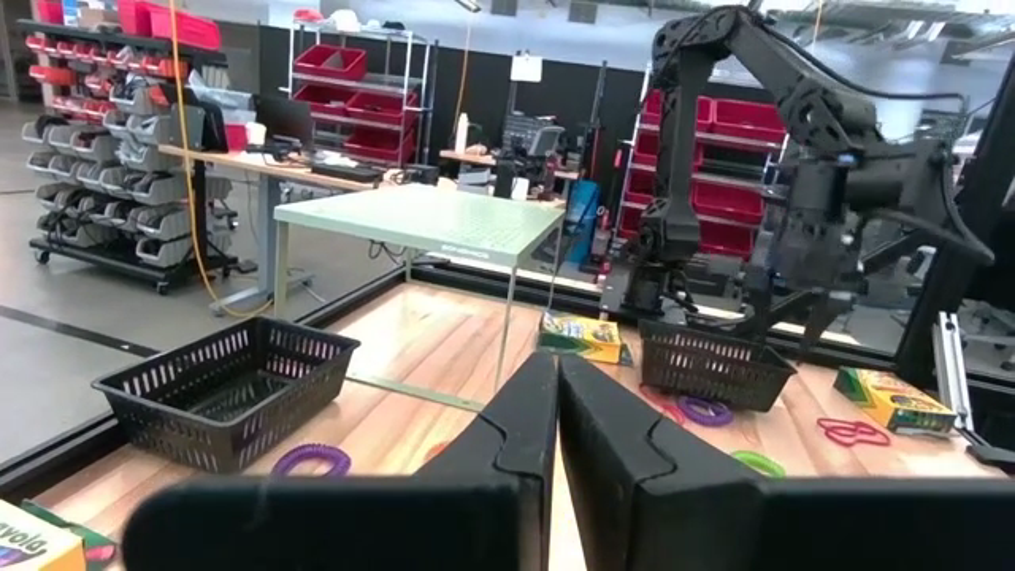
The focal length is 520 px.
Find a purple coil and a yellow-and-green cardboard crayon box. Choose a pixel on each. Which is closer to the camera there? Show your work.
Purple coil: pixel (714, 419), depth ≈ 51.4 cm
Yellow-and-green cardboard crayon box: pixel (40, 548), depth ≈ 24.7 cm
Compare the depths: 24.7 < 51.4
Closer to the camera: yellow-and-green cardboard crayon box
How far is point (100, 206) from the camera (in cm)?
269.8
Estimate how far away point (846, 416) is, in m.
0.566
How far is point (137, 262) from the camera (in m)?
2.684
